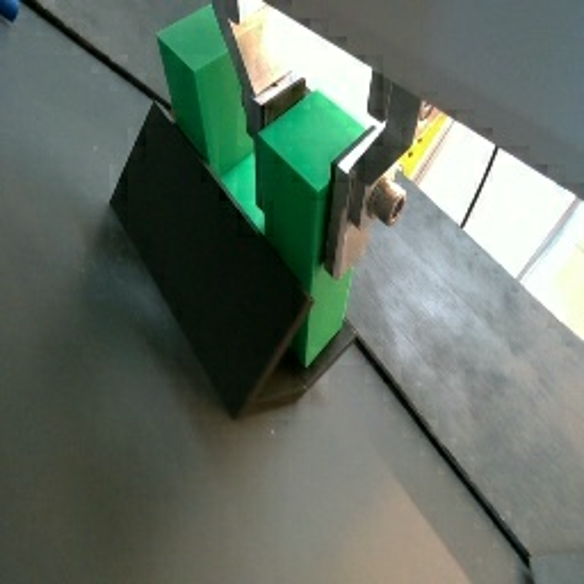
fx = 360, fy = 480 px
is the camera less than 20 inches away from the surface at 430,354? yes
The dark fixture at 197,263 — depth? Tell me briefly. That's 6.3 inches.
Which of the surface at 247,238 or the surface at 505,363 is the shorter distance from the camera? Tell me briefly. It's the surface at 247,238.
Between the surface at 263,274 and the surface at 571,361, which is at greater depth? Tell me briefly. It would be the surface at 571,361.
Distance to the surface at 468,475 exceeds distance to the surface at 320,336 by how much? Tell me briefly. 4.7 inches farther.
